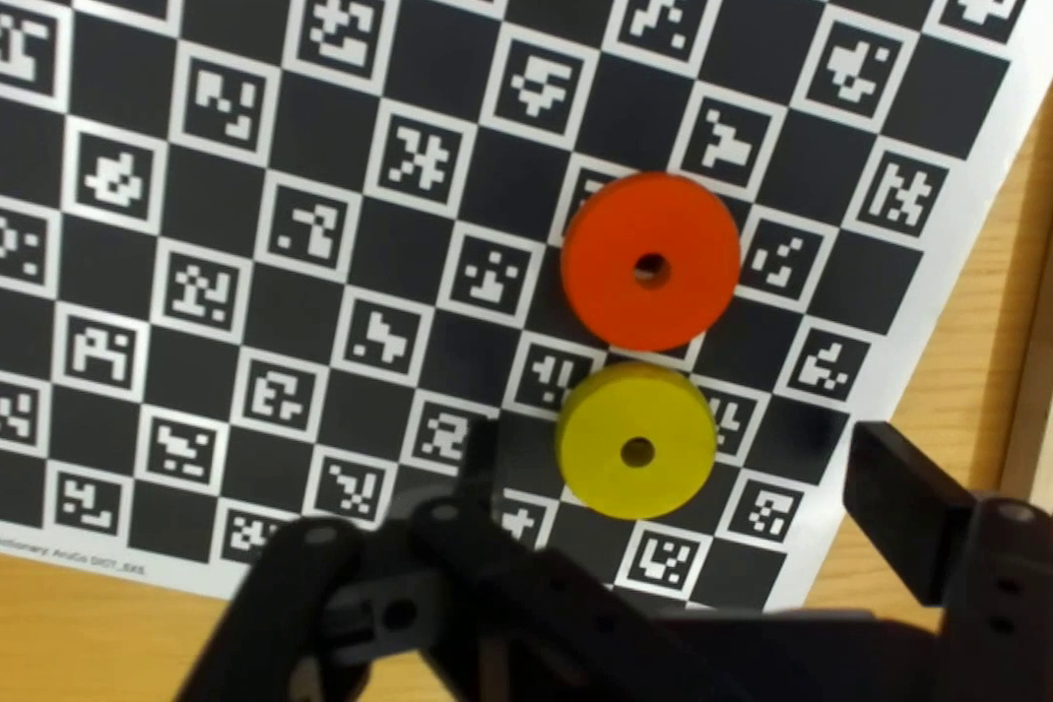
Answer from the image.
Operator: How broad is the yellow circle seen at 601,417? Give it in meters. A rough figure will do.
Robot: roughly 0.04 meters
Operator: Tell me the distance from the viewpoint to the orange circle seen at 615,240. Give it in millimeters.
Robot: roughly 146 millimeters
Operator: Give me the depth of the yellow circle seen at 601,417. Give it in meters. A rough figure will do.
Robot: roughly 0.16 meters
